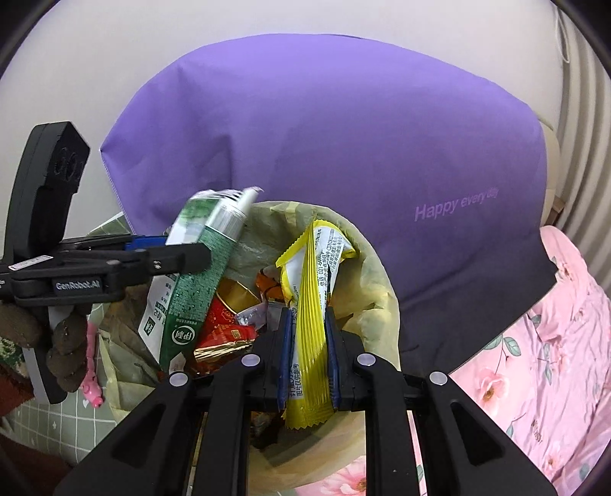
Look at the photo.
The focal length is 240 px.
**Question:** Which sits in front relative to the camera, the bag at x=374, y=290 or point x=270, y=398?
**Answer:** point x=270, y=398

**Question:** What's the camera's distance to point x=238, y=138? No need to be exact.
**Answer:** 215 mm

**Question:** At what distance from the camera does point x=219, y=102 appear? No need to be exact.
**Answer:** 202 mm

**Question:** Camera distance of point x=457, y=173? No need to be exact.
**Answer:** 306 mm

